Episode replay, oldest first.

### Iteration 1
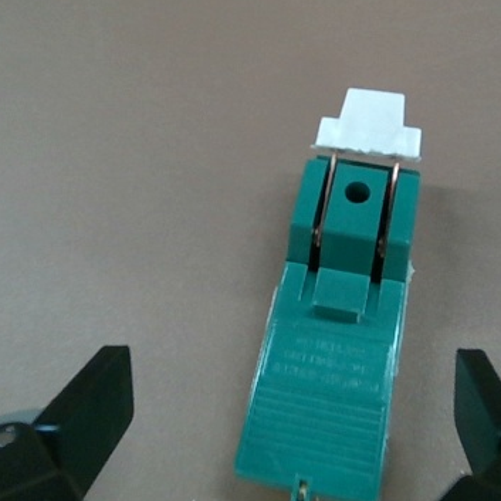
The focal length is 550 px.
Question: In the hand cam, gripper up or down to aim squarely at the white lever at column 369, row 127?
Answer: up


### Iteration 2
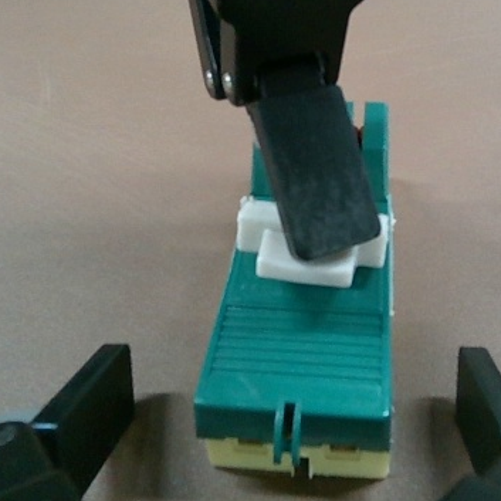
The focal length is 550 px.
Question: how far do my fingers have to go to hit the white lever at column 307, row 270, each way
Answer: 0.5 centimeters to the right, then 4.0 centimeters up, then 2.5 centimeters back

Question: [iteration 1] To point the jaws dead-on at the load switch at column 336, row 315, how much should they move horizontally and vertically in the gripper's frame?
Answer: 1.3 centimeters to the right, then 1.4 centimeters up


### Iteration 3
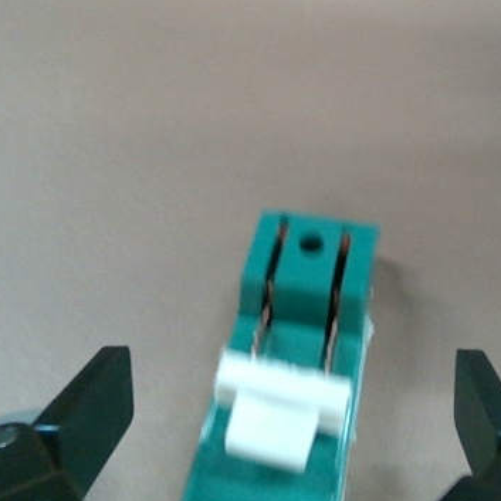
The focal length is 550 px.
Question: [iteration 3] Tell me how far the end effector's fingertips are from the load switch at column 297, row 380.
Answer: 0.9 centimeters

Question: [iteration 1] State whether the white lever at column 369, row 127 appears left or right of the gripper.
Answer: right

